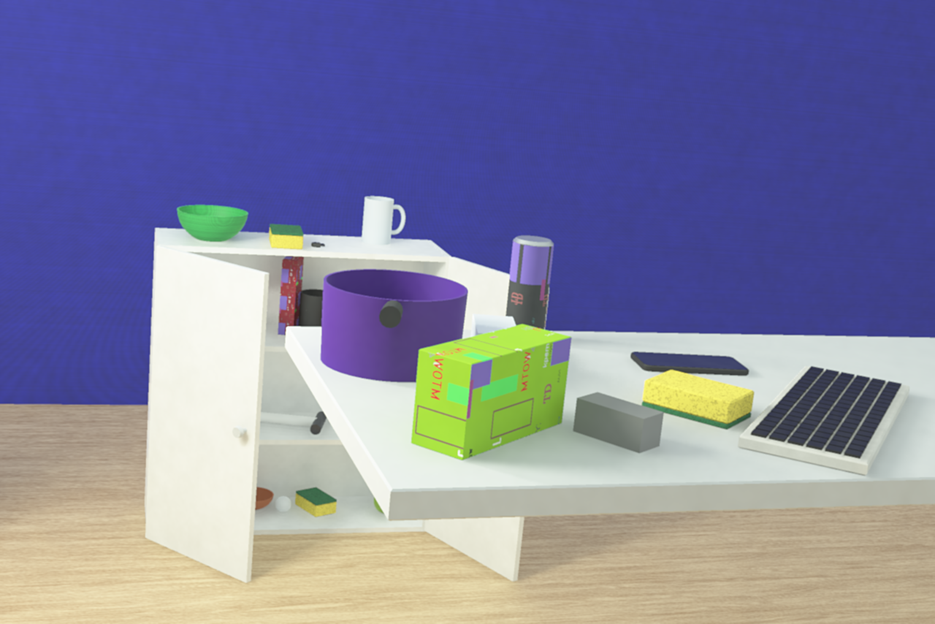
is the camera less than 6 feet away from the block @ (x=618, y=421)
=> yes
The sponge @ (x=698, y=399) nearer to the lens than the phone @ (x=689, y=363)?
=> yes
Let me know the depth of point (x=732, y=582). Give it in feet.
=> 10.2 feet
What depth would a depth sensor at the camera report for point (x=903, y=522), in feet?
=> 11.9 feet
